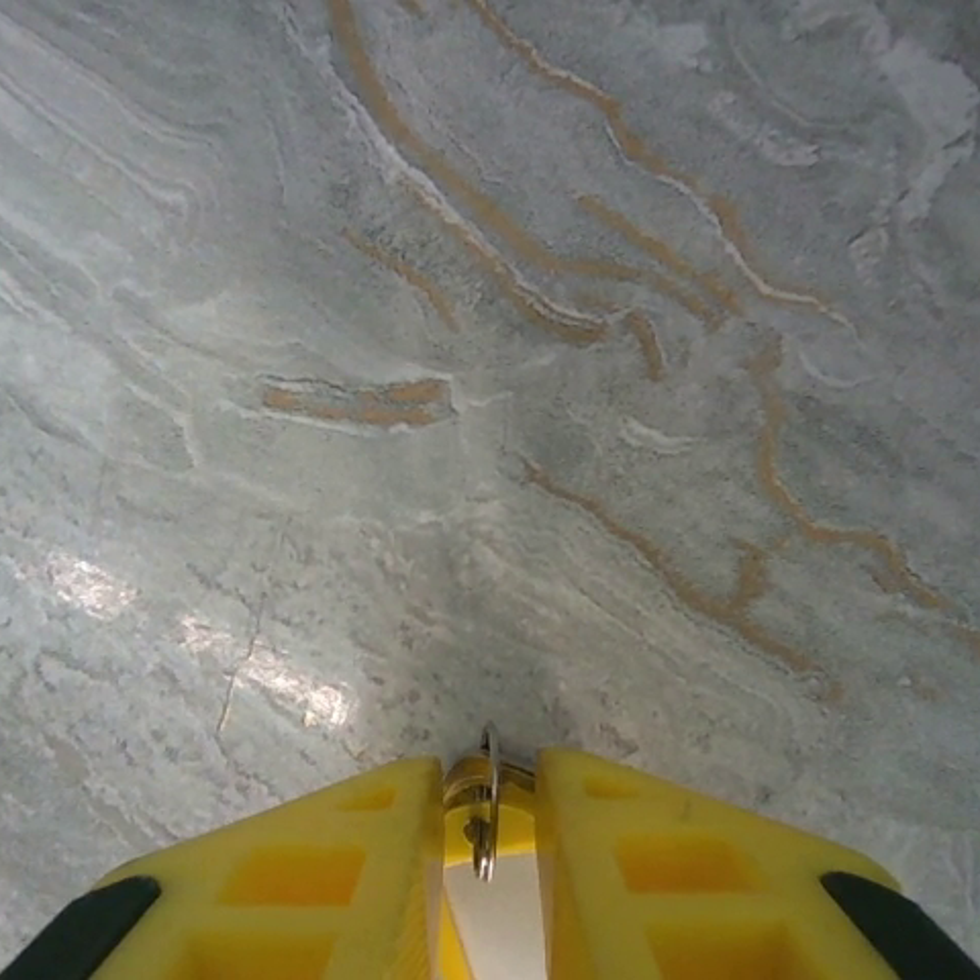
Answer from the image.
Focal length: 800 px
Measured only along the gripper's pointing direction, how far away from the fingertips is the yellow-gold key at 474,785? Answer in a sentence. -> Along where the gripper points, the separation between its tips and the yellow-gold key at 474,785 is 6 millimetres.
